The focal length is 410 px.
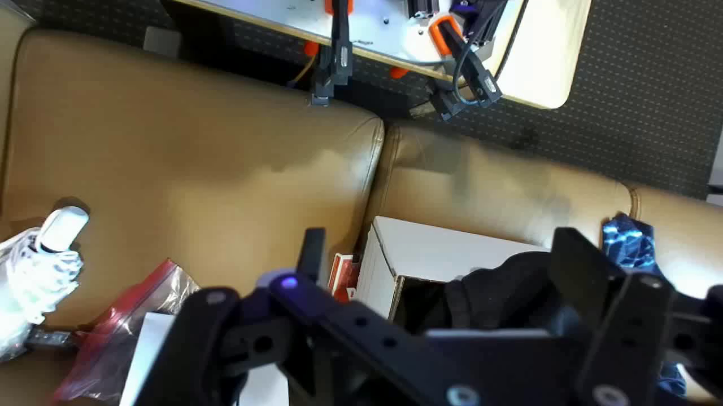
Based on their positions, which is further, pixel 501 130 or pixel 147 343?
pixel 501 130

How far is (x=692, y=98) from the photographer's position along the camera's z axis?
1.45 m

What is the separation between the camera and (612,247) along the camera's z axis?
922 millimetres

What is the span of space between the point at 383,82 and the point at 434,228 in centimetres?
53.1

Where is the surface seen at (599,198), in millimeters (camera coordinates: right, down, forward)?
(523, -13, 921)

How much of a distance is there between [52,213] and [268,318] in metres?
0.70

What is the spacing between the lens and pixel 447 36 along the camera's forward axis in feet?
1.78

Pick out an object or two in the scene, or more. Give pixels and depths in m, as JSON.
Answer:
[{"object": "red packet", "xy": [342, 276], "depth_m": 0.720}, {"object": "red-edged plastic bag", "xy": [130, 333], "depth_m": 0.655}]

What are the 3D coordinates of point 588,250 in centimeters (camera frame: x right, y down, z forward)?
(7.5, 1.6, 13.8)

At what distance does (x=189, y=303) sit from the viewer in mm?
105

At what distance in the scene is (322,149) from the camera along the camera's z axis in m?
0.76

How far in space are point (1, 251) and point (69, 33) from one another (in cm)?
35.5

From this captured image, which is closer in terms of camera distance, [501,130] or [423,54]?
[423,54]

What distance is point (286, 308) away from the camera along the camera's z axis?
10.6 centimetres

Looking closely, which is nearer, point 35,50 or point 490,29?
point 490,29

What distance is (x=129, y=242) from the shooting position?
2.266 feet

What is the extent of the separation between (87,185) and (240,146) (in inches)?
9.69

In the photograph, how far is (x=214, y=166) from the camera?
0.71 metres
